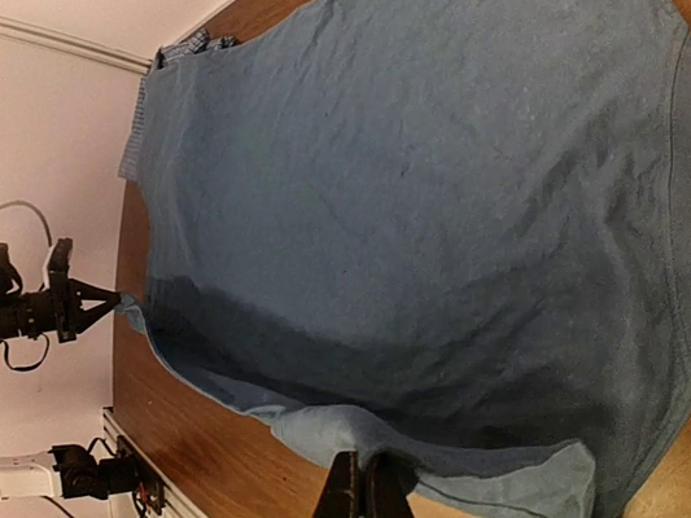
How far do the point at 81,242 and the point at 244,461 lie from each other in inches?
22.15

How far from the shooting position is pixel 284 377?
1.261 feet

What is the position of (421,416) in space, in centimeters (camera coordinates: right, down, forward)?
(5.1, 10.6, 28.1)

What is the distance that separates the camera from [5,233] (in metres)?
0.634

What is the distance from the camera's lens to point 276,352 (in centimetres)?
39.5

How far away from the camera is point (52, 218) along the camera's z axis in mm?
699

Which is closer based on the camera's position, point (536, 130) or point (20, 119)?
point (536, 130)

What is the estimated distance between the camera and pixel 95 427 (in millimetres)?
771

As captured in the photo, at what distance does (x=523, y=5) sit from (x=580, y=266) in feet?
0.594

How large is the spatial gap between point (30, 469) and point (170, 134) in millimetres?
535

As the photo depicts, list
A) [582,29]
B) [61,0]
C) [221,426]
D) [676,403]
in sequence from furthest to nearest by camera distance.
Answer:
[61,0] → [221,426] → [582,29] → [676,403]

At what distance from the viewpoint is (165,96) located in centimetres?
55.7

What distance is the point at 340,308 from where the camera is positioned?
13.56 inches

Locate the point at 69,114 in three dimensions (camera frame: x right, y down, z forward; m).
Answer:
(-0.545, -0.277, 0.715)

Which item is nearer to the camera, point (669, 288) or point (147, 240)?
point (669, 288)

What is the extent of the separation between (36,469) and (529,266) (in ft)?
2.269

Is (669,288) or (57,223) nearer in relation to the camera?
(669,288)

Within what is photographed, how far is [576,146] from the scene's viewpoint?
0.226m

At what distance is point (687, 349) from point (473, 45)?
239 millimetres

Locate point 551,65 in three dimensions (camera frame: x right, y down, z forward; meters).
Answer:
(0.130, -0.121, 0.237)

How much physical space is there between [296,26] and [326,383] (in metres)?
0.360

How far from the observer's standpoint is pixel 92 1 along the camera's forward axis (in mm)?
562

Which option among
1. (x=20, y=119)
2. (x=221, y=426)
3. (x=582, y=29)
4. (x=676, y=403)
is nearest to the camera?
(x=676, y=403)
